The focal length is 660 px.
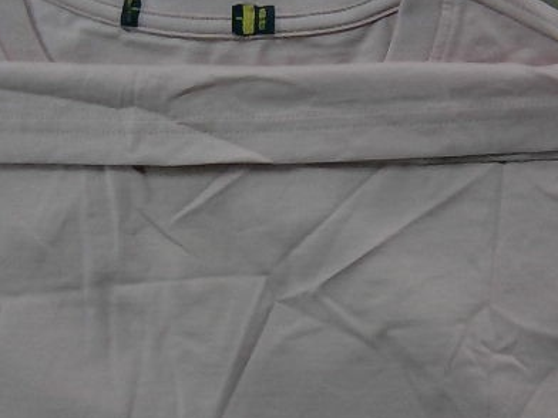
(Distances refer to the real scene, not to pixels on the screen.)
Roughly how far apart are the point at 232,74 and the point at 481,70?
9.8cm

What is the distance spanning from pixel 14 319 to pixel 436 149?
19.1 centimetres

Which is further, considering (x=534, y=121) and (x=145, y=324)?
(x=145, y=324)

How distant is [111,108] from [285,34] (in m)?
0.077

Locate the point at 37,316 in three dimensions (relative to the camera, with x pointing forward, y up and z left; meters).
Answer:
(0.286, -0.046, 0.103)

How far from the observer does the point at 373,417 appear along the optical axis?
0.272m

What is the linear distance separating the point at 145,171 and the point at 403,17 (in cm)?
12.1

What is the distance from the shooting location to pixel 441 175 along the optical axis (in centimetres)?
26.1

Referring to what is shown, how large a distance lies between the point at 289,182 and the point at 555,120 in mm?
107

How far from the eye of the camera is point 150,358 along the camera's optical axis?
281mm

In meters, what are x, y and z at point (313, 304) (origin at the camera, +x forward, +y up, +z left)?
(0.271, -0.040, -0.014)

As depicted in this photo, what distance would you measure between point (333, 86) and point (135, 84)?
0.081m

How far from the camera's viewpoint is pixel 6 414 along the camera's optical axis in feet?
0.957

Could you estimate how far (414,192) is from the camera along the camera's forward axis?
263 millimetres

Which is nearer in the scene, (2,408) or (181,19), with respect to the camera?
(181,19)

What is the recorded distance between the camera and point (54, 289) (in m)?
0.284

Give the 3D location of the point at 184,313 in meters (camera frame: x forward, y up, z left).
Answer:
(0.278, -0.044, 0.040)

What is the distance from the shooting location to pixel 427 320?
266mm

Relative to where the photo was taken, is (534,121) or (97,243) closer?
(534,121)

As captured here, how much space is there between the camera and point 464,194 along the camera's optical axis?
0.260 m

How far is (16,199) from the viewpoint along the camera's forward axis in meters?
0.281
